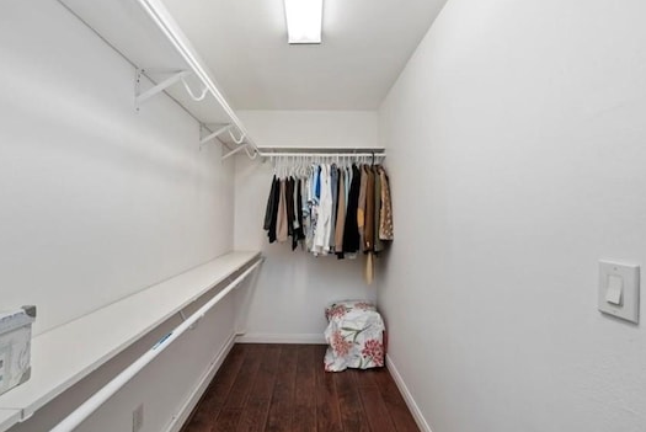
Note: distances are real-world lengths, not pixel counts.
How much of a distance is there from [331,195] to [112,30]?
1805 mm

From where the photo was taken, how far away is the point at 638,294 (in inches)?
25.1

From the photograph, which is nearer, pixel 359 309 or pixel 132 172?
pixel 132 172

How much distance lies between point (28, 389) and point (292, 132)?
268cm

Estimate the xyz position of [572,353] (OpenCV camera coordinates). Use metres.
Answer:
(0.65, 0.36, 0.79)

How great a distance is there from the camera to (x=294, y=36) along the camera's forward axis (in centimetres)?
168

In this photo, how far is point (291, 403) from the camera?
197cm

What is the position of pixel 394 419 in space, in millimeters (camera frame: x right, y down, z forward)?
(444, 1293, 1873)

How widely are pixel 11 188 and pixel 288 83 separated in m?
1.98

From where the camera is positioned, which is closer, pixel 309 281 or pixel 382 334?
pixel 382 334

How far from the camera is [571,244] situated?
79cm

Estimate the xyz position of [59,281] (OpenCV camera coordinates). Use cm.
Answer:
(-86, 21, 89)

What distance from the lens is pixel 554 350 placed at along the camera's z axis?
85 cm

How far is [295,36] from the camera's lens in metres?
1.68

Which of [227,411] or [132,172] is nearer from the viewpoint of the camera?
[132,172]

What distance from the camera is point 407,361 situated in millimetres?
2030

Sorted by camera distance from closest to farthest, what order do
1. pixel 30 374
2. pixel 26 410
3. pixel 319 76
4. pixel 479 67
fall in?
pixel 26 410 → pixel 30 374 → pixel 479 67 → pixel 319 76

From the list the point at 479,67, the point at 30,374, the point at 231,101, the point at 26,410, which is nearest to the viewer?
the point at 26,410

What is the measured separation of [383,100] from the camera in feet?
8.79

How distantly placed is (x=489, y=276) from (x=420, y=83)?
1.26m

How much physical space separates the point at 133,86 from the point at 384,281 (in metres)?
2.29

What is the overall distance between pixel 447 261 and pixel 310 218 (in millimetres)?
1325

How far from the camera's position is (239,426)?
1730 mm
